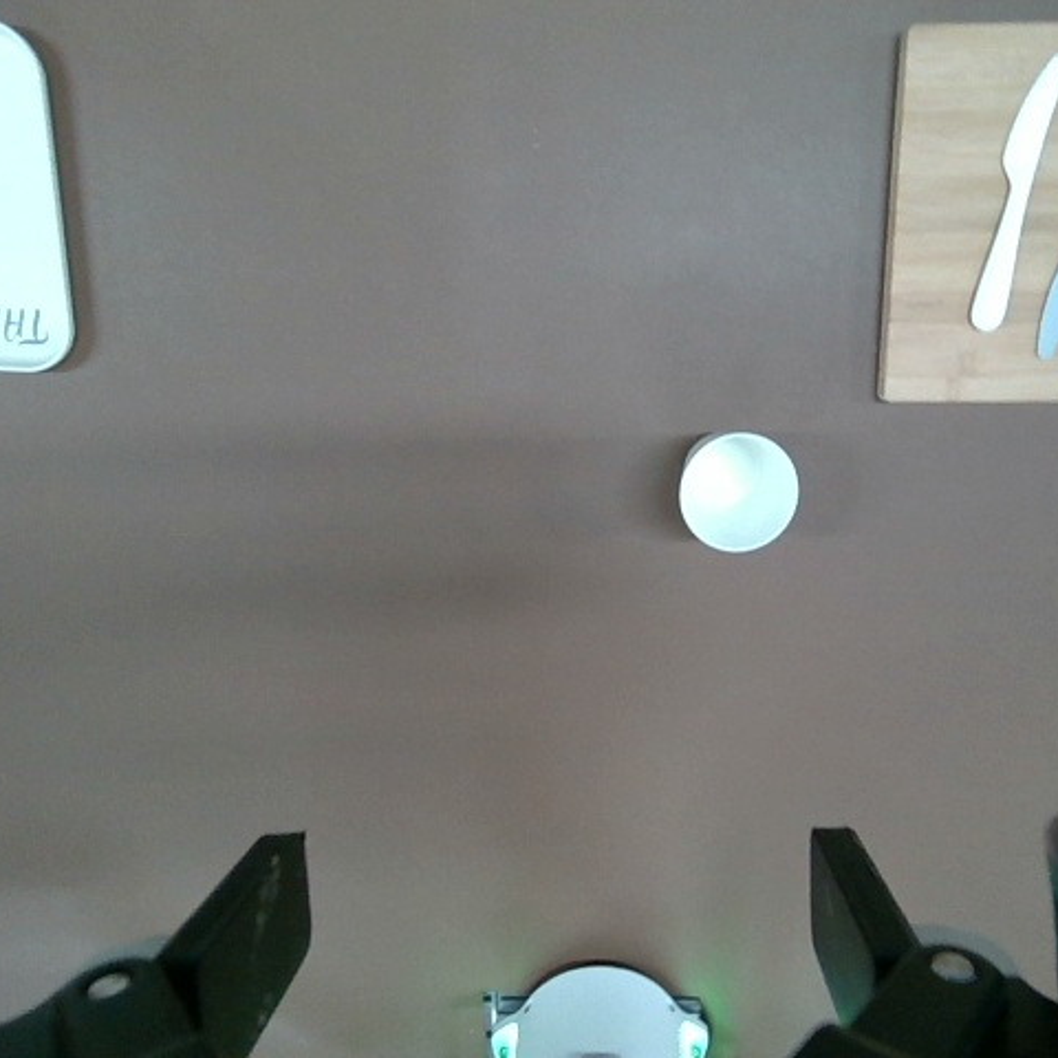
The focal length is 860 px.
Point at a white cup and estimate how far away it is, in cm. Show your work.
Location: (739, 486)
Edges: (739, 433), (739, 552)
Span in pixels = 552 - 433 = 119 px
Real span: about 8.1 cm
Depth = focal length * real span / span in pixels = 860 * 8.1 / 119 = 58.5 cm
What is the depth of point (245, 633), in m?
0.65
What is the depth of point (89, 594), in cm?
63.8
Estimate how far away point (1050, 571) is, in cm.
63.9
